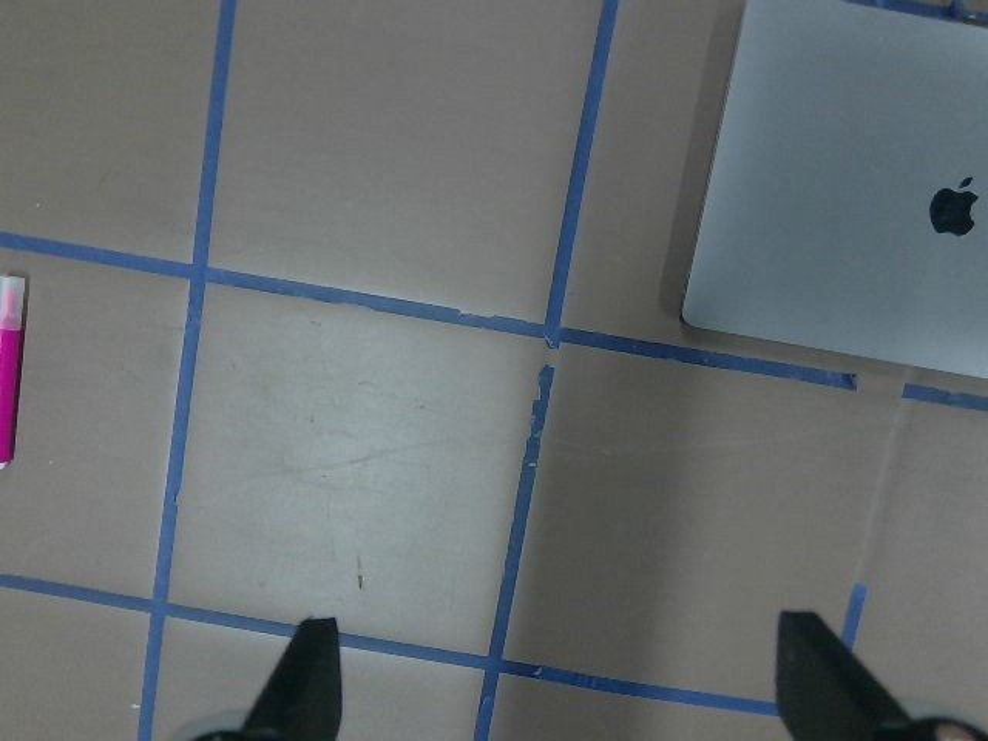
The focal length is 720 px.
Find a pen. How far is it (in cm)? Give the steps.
Position in the image: (8, 372)
Edges: (13, 275), (13, 459)
Span in the image = 459 - 275 = 184 px
True span ≈ 12.7 cm
Depth = focal length × true span / span in the image = 720 × 12.7 / 184 = 49.7 cm
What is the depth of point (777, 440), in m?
0.484
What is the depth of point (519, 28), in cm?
45.5
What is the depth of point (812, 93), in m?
0.449
